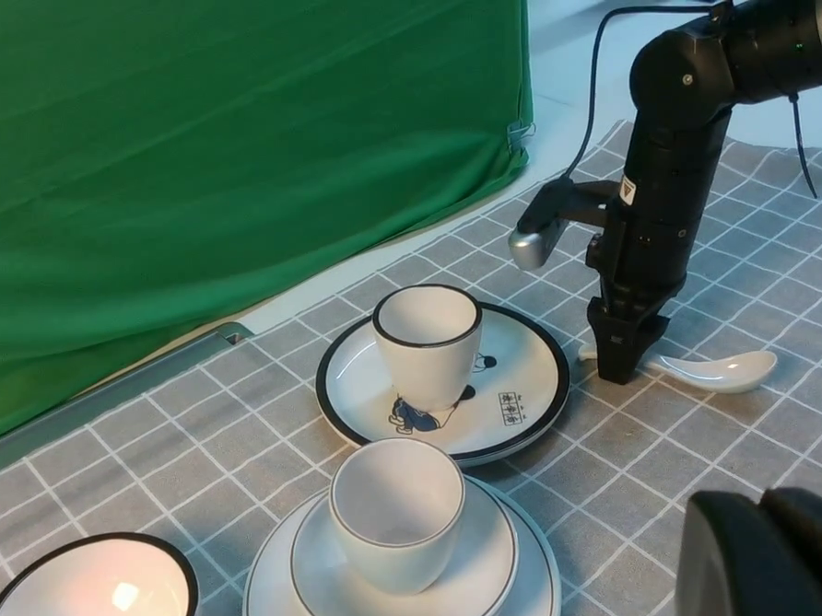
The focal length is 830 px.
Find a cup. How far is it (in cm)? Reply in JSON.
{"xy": [398, 486], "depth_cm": 46.8}
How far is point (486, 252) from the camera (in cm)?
79.3
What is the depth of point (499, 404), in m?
0.616
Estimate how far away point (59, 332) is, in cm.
62.6
